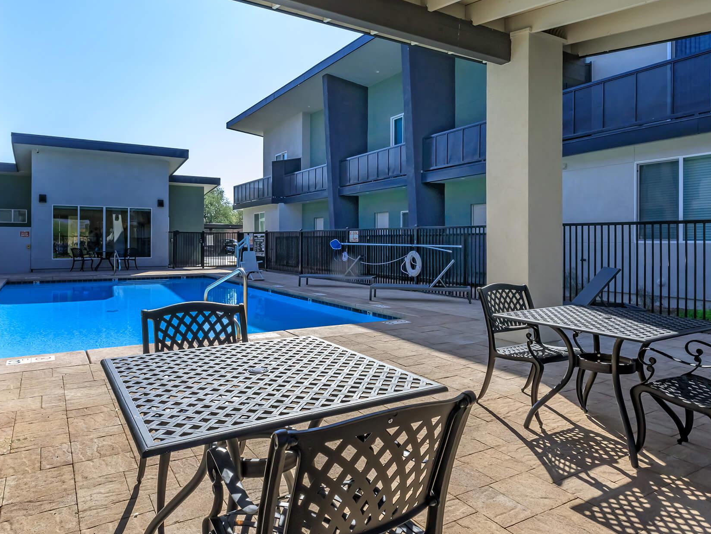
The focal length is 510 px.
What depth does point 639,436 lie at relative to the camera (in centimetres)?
284

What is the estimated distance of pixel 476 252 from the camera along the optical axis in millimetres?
10969

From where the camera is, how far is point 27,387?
4012 mm

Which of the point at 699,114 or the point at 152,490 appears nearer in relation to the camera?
the point at 152,490

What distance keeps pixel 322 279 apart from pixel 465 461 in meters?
12.2

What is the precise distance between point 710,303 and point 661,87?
376 cm

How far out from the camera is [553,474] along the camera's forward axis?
260 cm

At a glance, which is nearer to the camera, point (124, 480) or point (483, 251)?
point (124, 480)

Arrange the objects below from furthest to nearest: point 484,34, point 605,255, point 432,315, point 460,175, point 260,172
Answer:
point 260,172 > point 460,175 > point 605,255 > point 432,315 > point 484,34

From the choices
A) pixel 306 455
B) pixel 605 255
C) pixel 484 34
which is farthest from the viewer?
pixel 605 255

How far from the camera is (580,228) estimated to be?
30.5ft

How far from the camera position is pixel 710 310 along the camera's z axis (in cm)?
803

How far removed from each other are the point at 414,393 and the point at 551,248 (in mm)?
4357

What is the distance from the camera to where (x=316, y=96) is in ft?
62.0

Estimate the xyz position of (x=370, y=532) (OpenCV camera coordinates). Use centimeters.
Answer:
(4, 67, 129)

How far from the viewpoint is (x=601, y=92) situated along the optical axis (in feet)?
31.3

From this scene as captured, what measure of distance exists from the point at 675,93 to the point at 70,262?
56.7ft

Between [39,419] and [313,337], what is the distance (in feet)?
6.63

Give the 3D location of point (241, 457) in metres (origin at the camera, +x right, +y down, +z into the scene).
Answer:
(-0.52, 0.86, 2.33)

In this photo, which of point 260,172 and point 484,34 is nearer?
point 484,34

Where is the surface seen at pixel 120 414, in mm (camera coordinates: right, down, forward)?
(-1622, 1015, 3569)

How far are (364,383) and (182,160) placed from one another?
56.1 feet

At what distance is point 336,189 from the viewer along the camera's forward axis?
682 inches
